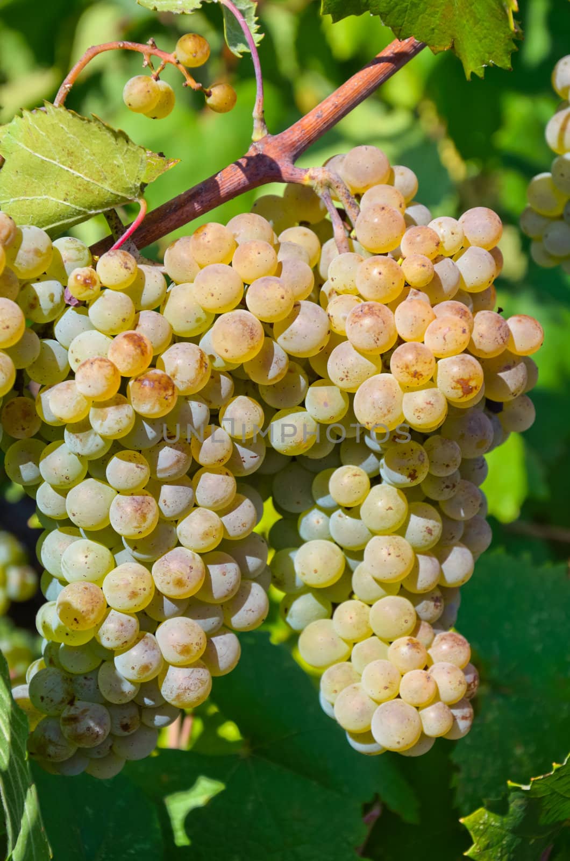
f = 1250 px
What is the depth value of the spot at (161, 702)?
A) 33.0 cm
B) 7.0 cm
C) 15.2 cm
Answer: A
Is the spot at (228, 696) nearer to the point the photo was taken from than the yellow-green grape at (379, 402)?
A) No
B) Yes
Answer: A
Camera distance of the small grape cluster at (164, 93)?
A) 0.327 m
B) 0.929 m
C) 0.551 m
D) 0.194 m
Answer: A
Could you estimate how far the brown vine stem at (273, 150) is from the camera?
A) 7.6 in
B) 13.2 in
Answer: B
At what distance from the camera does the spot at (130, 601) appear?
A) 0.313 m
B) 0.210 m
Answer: A
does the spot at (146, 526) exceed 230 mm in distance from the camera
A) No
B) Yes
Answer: B
